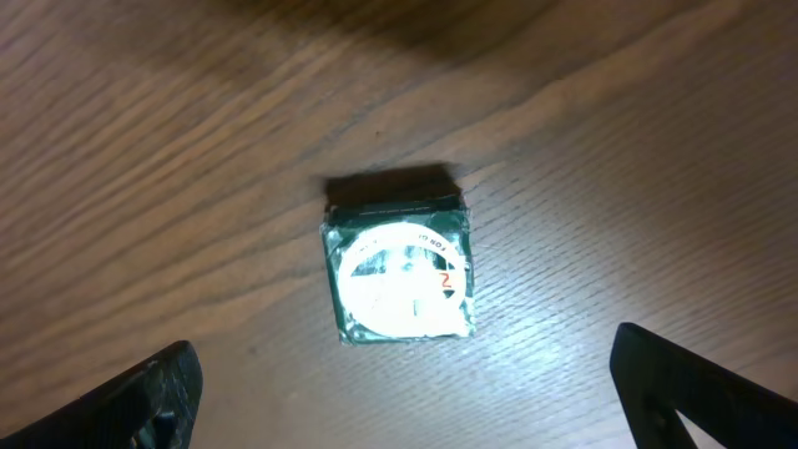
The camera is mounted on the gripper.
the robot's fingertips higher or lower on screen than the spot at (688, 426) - higher
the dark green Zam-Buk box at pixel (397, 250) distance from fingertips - 0.08 m
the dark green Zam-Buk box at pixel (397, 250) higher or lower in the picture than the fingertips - higher
